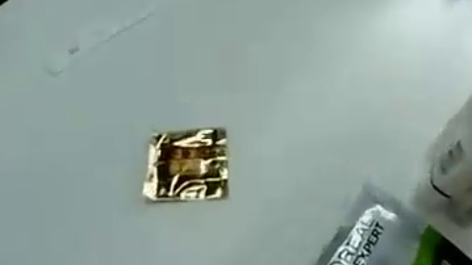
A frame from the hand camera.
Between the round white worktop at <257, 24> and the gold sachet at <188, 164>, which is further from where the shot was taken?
round white worktop
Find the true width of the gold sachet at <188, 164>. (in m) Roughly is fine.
0.06
